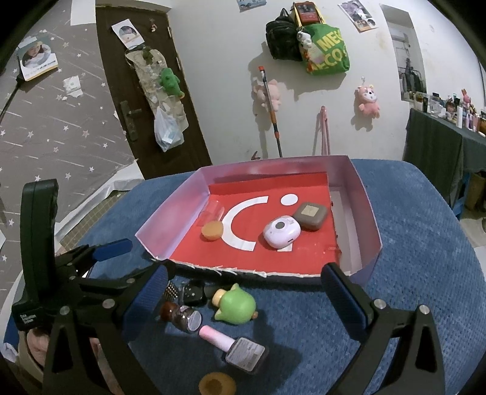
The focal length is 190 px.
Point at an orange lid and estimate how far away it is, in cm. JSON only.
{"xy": [212, 230], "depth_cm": 30.1}
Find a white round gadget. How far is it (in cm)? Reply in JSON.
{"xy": [281, 233], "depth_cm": 24.7}
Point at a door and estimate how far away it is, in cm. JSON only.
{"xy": [132, 81], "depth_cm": 78.9}
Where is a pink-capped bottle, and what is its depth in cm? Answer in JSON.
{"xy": [233, 346], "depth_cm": 14.5}
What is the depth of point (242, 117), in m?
1.390
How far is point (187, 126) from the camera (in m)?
1.351
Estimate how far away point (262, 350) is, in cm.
13.6
